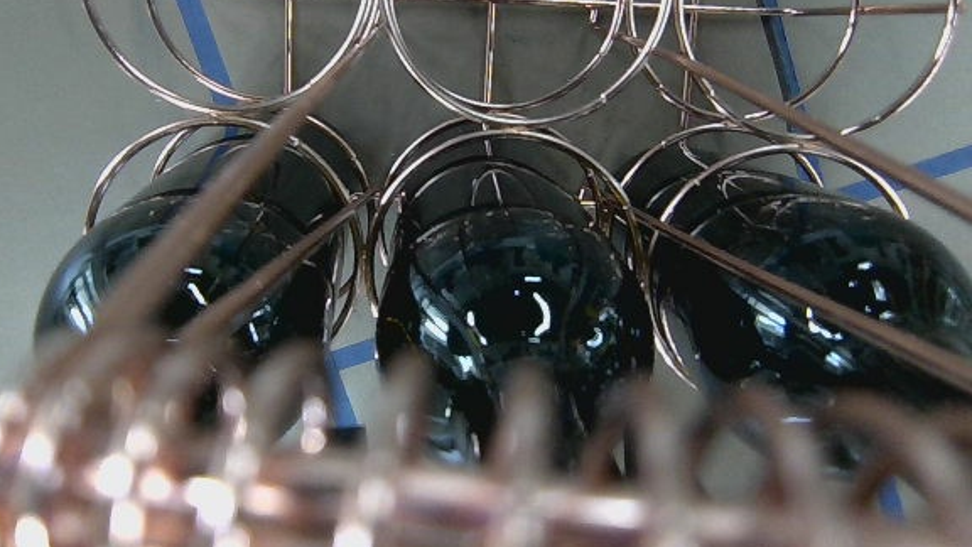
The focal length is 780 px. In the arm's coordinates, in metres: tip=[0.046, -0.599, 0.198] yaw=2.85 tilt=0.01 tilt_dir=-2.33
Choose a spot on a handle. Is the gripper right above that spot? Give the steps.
Handle: at (400, 502)
Where the gripper would land: (491, 452)
Error right in the image ~ -0.016 m
Error up in the image ~ 0.016 m (as if seen from straight overhead; perspective puts the point's pixel below the landing spot)
Image right, in the arm's axes = (cos(yaw), sin(yaw)) = (cos(2.85), sin(2.85)) = (-0.958, 0.287)
Image up, in the arm's axes = (-sin(yaw), cos(yaw)) = (-0.287, -0.958)
Move = error right * image right + error up * image up = -0.016 * (-0.958, 0.287) + 0.016 * (-0.287, -0.958) = (0.011, -0.020) m
Target = tip + move = (0.046, -0.599) + (0.011, -0.020) = (0.057, -0.619) m
Distance to move = sqrt(0.011**2 + (-0.020)**2) = 0.023 m
Lined up (within 0.02 m)? 0.023 >= 0.02, so no
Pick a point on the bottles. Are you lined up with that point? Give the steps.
Bottles: at (508, 299)
Where the gripper would land: (491, 452)
Error right in the image ~ 0.007 m
Error up in the image ~ 0.027 m
Image right, in the arm's axes = (cos(yaw), sin(yaw)) = (cos(2.85), sin(2.85)) = (-0.958, 0.287)
Image up, in the arm's axes = (-sin(yaw), cos(yaw)) = (-0.287, -0.958)
Move = error right * image right + error up * image up = 0.007 * (-0.958, 0.287) + 0.027 * (-0.287, -0.958) = (-0.014, -0.024) m
Target = tip + move = (0.046, -0.599) + (-0.014, -0.024) = (0.032, -0.623) m
Distance to move = sqrt((-0.014)**2 + (-0.024)**2) = 0.028 m
Lined up (within 0.02 m)? 0.028 >= 0.02, so no
